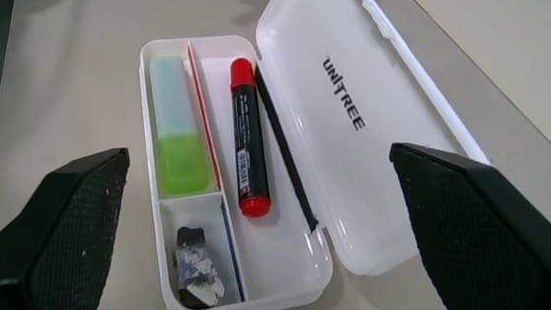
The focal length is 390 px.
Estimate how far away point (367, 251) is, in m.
0.194
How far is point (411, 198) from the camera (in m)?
0.093
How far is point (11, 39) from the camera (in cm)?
30.7
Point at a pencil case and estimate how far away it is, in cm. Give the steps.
Pixel: (354, 99)
Endpoints: (155, 229), (418, 62)
Size in pixels = √((418 - 155)² + (229 - 62)²) = 312 px
Real size ≈ 16.0 cm
Distance from the camera = focal length × real size / size in pixels = 390 × 16.0 / 312 = 20.0 cm
